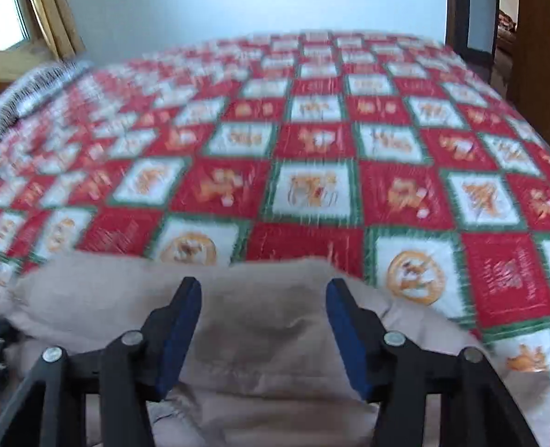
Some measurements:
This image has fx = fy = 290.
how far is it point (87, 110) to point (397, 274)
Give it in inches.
30.6 in.
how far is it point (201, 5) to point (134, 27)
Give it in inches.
21.5 in.
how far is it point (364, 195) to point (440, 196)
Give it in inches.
3.3 in.
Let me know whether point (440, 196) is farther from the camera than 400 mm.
No.
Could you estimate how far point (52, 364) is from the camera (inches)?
2.1 in.
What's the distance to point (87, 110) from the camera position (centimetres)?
58.4 cm.
